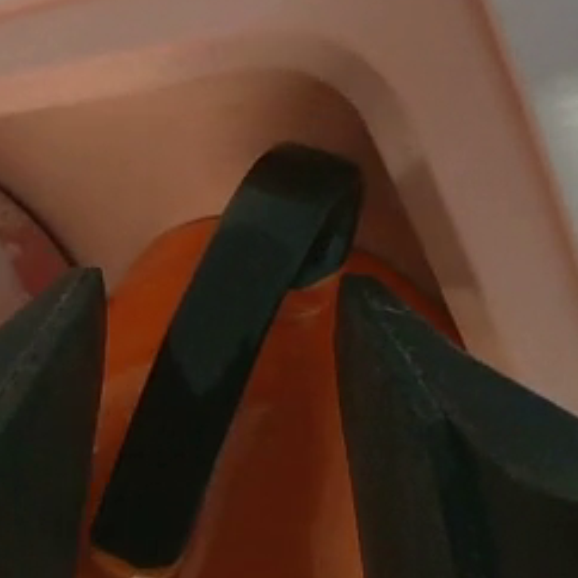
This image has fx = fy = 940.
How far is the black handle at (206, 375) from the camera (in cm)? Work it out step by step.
True size ≈ 6.2 cm
Edges: (108, 553), (329, 154)
Size in pixels = √((329 − 108)² + (553 − 154)²) = 456 px
Depth = focal length × true size ÷ size in pixels = 940 × 6.2 ÷ 456 = 12.8 cm
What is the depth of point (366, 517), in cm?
11.3
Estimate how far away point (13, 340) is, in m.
0.108
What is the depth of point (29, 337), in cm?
10.8
